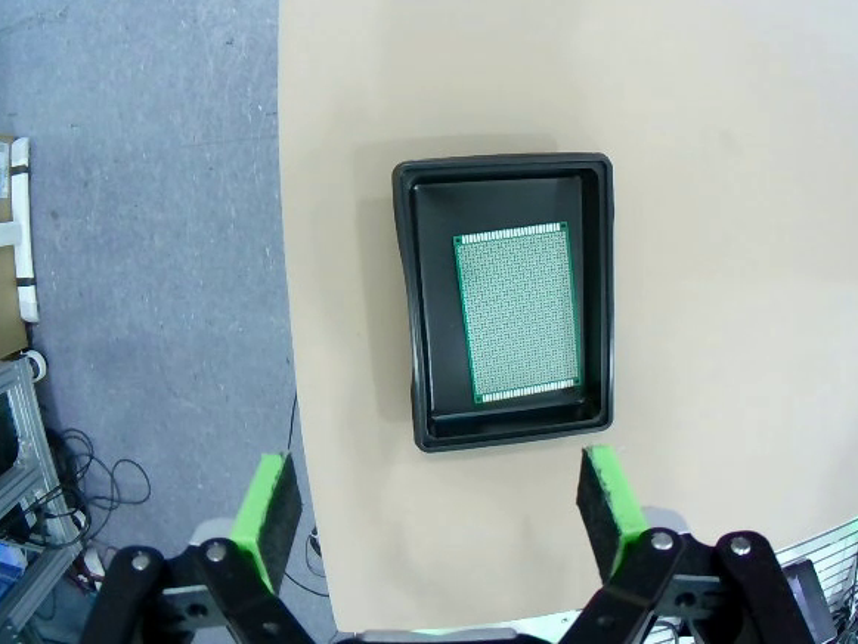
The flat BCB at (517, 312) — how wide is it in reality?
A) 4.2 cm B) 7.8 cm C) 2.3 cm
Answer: B
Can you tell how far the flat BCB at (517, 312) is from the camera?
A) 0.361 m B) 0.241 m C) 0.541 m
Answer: A
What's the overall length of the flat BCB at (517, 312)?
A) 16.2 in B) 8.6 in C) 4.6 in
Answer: C
